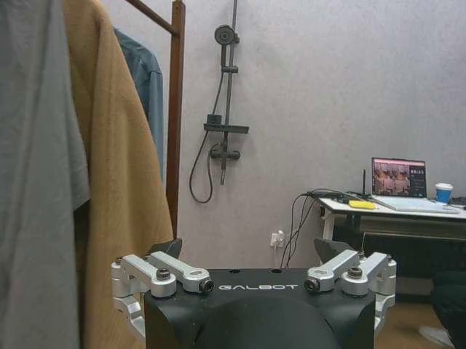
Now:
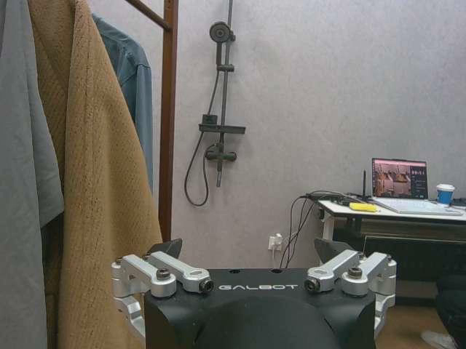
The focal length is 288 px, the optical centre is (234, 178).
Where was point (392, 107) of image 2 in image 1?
[393, 107]
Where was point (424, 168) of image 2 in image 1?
[423, 167]
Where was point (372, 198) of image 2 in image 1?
[372, 197]
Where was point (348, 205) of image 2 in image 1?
[348, 203]
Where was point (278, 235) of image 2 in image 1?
[280, 232]
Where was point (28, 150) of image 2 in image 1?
[64, 147]
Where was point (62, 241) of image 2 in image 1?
[87, 225]
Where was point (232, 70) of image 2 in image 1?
[236, 71]
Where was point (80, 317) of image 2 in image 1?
[104, 289]
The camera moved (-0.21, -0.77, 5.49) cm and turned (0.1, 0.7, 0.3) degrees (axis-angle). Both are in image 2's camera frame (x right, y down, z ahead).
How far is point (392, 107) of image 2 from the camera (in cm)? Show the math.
Same point in image 1: (393, 107)
Lens distortion: small
Corrected for the turn = (393, 107) rotated by (-0.1, -0.7, -0.3) degrees = (388, 107)
Shift in x = 388 - 392 = -4 px, too small to triangulate
Estimated depth ≈ 179.1 cm
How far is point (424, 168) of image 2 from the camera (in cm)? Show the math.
Same point in image 1: (423, 167)
Lens distortion: small
Corrected for the turn = (423, 167) rotated by (-0.1, -0.7, -0.3) degrees = (418, 167)
Shift in x = 418 - 424 = -6 px, too small to triangulate
Estimated depth ≈ 167.3 cm
